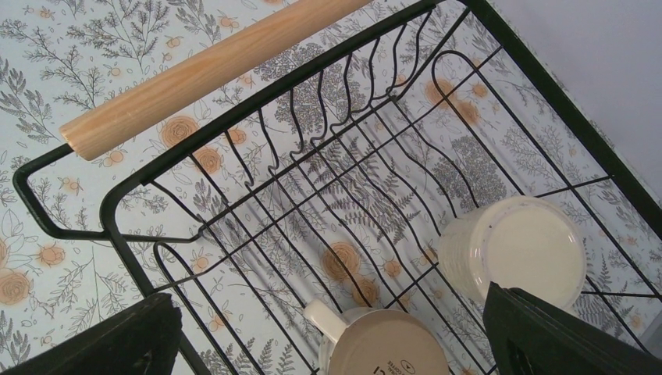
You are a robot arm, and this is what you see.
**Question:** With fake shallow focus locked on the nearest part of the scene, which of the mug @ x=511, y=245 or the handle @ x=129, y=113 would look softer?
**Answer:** The mug.

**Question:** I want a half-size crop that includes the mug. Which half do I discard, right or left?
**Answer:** Left.

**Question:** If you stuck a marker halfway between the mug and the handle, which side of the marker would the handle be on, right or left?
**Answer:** Left.

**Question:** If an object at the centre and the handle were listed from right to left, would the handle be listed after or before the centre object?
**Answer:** After.

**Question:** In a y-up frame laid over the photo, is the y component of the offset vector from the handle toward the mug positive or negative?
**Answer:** Negative.

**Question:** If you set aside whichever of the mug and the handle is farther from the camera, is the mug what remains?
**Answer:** No.

